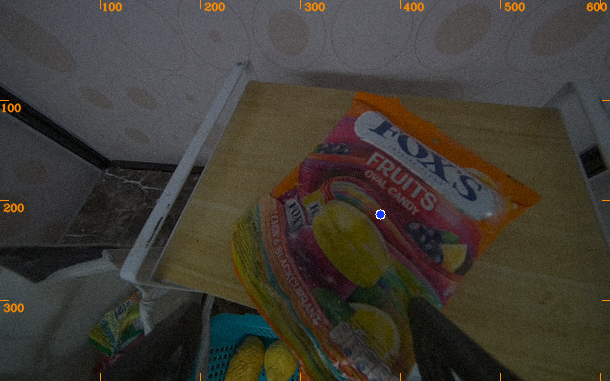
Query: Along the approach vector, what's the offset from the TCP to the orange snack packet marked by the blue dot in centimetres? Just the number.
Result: 3.7
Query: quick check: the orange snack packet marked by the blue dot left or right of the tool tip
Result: right
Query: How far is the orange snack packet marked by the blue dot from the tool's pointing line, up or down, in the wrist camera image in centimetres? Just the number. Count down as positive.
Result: -2.2
